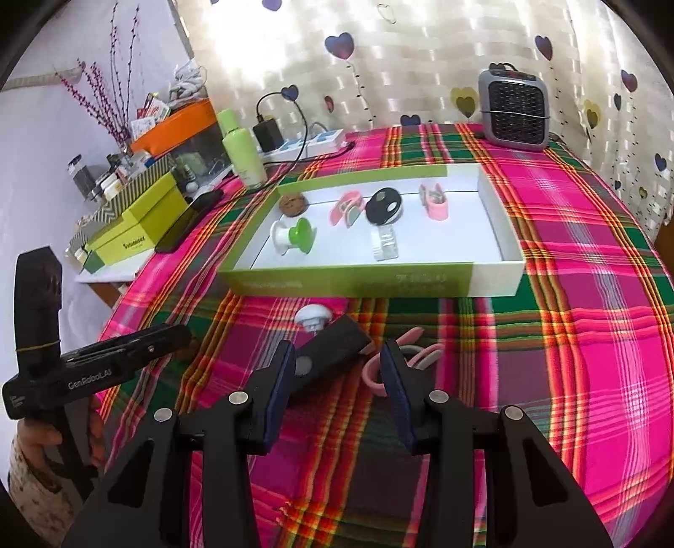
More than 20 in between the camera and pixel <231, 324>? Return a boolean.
false
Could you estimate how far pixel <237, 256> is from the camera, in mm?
239
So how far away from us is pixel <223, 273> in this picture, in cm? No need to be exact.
21
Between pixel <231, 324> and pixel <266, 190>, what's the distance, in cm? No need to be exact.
26
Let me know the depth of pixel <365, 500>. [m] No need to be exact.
0.10
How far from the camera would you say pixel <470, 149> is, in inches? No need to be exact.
13
